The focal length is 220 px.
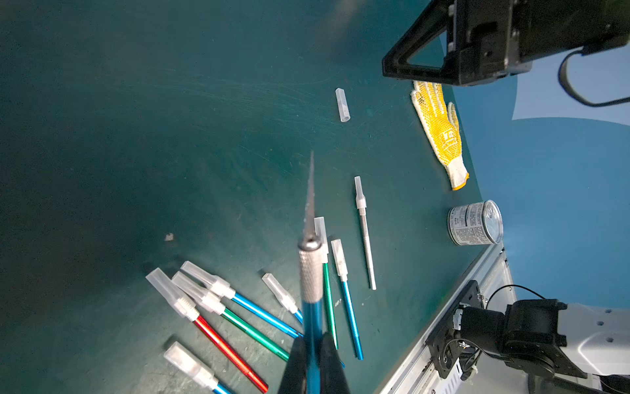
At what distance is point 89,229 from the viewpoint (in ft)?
0.489

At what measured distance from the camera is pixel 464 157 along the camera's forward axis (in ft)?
1.643

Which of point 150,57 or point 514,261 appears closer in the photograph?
point 150,57

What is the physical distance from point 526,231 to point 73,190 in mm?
760

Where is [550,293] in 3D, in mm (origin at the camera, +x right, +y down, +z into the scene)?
(576, 189, 528)

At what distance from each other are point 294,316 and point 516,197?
57.3 centimetres

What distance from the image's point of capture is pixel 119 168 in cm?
16.1

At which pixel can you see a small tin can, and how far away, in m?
(475, 223), 0.385 m

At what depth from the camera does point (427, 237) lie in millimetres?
377

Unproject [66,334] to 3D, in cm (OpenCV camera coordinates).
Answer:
(-15.6, 7.4, 13.9)

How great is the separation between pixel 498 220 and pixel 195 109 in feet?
1.653

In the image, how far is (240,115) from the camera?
0.215 metres

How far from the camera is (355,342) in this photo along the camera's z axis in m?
0.263

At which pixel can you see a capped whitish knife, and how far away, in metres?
(365, 235), 0.289 metres

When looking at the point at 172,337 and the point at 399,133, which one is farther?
the point at 399,133

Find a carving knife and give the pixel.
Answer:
(311, 273)

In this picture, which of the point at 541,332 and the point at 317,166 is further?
the point at 541,332

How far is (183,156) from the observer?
0.605 ft

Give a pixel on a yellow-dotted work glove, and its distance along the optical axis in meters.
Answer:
(438, 129), 0.420 meters

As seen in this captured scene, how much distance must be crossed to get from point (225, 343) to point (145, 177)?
141mm

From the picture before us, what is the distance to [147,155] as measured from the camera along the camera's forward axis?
0.171 m
